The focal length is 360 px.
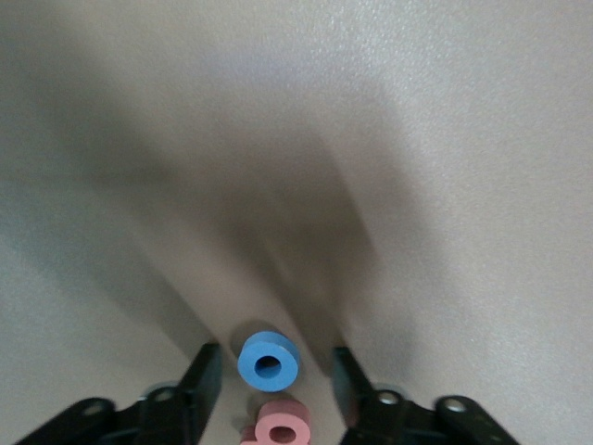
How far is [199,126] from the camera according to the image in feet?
0.408

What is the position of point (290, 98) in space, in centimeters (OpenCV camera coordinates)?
(-0.3, -4.3, 12.0)

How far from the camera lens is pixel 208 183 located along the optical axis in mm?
130

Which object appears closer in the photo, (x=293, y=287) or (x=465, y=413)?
(x=465, y=413)

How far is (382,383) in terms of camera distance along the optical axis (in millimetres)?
153

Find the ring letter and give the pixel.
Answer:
(268, 361)

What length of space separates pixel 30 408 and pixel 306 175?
0.562ft

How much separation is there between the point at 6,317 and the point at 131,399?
0.064 m

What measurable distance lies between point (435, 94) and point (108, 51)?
10.9 centimetres

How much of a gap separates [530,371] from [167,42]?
18.7 cm

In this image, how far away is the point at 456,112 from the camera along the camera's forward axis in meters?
0.119

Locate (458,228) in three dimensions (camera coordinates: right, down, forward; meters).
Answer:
(0.058, 0.001, 0.131)

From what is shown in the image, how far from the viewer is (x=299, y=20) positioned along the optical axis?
11.3cm

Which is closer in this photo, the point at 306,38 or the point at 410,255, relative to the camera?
the point at 306,38

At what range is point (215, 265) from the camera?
0.140 meters

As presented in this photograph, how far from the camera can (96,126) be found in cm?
12.6

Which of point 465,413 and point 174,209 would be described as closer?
point 465,413

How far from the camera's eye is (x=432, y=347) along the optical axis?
147 millimetres
